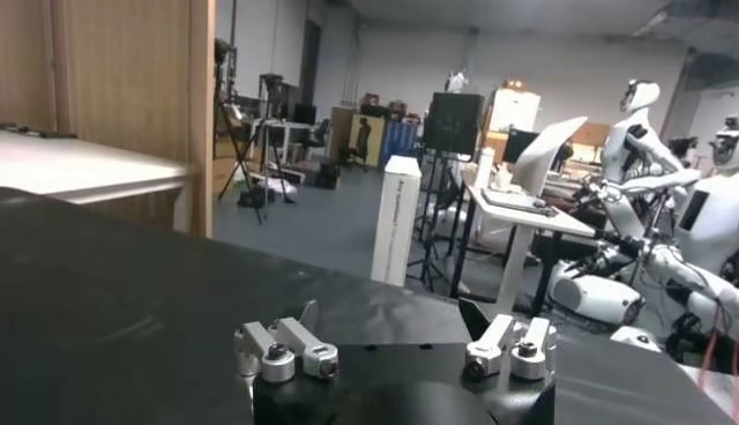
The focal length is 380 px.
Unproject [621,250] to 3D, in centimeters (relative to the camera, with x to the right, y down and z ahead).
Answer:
(89.5, 11.2, 134.3)

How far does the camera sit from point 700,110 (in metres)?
6.747

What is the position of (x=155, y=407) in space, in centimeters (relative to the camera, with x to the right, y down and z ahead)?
(-17.0, 14.8, 29.7)

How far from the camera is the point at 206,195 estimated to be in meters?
1.195

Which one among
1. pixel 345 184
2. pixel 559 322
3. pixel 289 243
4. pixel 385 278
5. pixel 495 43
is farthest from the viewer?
pixel 495 43

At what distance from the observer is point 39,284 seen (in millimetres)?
435

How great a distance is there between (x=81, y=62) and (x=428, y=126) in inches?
65.14

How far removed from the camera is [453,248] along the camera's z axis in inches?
131.10

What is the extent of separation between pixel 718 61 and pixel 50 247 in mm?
9232

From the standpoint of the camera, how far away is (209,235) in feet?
4.064

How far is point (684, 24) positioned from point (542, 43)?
2006 mm

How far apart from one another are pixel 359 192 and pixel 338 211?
48.76 inches

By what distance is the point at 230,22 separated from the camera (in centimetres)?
562.4

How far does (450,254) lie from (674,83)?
21.394ft

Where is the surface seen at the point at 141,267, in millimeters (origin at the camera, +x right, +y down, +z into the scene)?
(-311, 66, 512)

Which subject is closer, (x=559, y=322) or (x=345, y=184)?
(x=559, y=322)

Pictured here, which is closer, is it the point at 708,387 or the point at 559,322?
the point at 708,387

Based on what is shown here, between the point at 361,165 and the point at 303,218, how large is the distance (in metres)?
3.746

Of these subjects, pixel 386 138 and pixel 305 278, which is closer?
pixel 305 278

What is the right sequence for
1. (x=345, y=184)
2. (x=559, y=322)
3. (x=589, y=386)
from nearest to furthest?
(x=589, y=386) → (x=559, y=322) → (x=345, y=184)

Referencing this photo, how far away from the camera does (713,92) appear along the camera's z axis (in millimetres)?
6596

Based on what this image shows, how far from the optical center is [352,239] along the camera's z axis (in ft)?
10.808

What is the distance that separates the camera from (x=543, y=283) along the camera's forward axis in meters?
2.188
